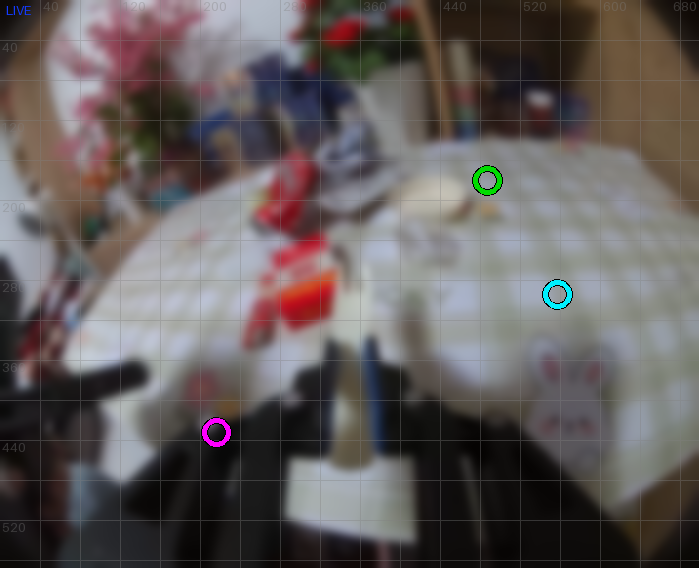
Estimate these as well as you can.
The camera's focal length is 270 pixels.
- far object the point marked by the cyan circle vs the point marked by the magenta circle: point marked by the cyan circle
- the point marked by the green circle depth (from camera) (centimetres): 31
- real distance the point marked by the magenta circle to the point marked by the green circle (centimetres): 38
